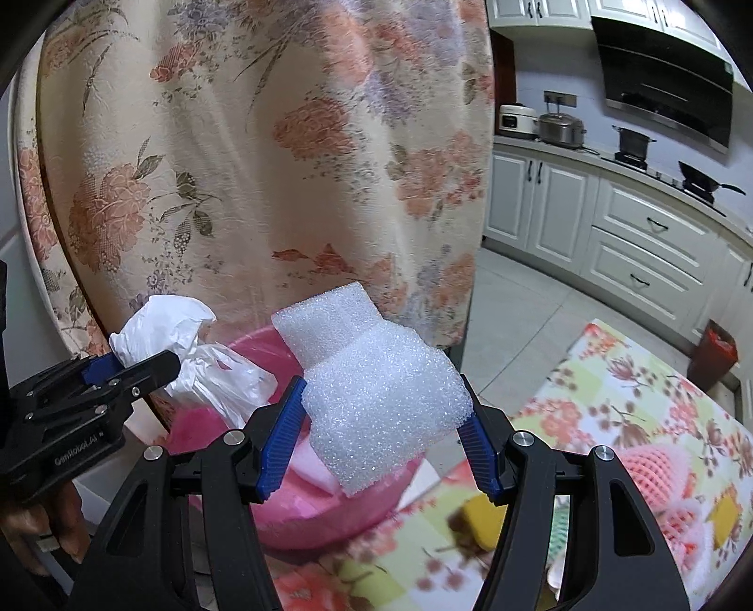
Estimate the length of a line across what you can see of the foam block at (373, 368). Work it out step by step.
Real span: about 5.2 cm
Opposite edges: (306, 410), (421, 340)
Span in the image = sqrt((421 - 306)^2 + (410 - 340)^2) = 135 px
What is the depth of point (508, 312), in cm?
136.1
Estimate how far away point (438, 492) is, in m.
0.23
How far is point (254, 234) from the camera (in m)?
0.29
